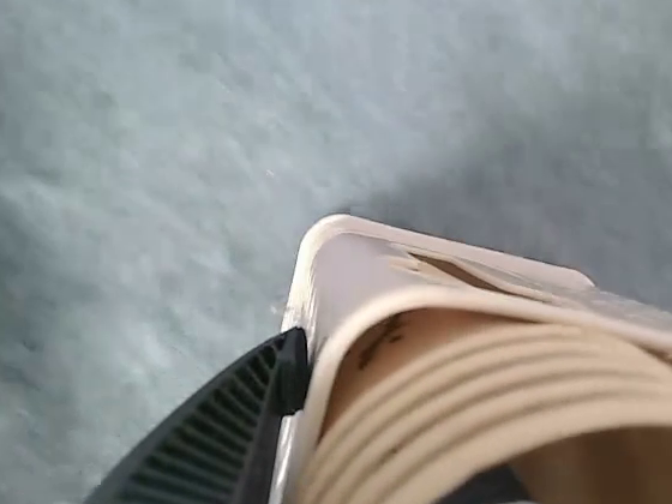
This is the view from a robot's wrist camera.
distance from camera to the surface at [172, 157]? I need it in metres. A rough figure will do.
Looks like 0.26m.

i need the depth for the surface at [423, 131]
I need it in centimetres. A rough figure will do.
Somewhere near 25cm.

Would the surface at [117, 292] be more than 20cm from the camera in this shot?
yep

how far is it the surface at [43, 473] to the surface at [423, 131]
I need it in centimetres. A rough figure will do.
About 25cm.

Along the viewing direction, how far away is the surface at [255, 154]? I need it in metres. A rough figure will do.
Maybe 0.26m.

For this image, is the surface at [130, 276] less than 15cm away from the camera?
nope

